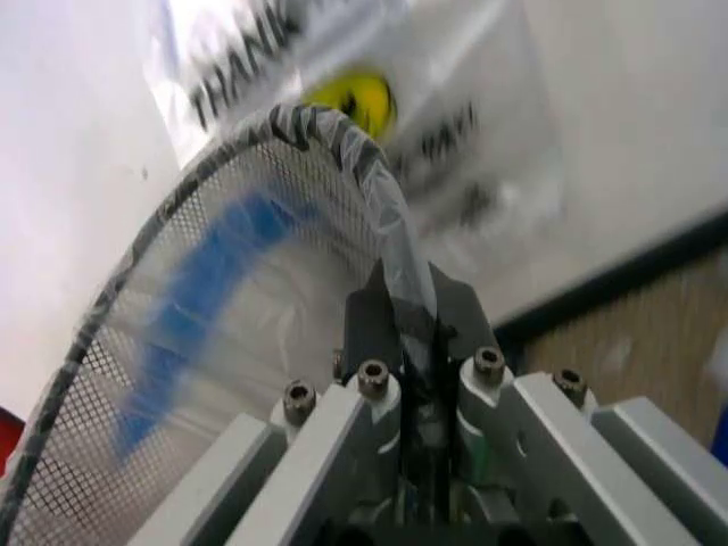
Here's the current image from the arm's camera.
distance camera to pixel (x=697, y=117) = 38.1 centimetres
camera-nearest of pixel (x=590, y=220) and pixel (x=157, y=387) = pixel (x=157, y=387)
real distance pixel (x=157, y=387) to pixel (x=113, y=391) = 2.1 centimetres
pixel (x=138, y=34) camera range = 35.4 centimetres
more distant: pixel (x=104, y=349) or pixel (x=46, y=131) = pixel (x=46, y=131)
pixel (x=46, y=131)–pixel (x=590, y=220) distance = 63.6 centimetres
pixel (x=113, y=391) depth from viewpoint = 19.8 centimetres
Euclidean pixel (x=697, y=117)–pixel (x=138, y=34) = 57.2 centimetres
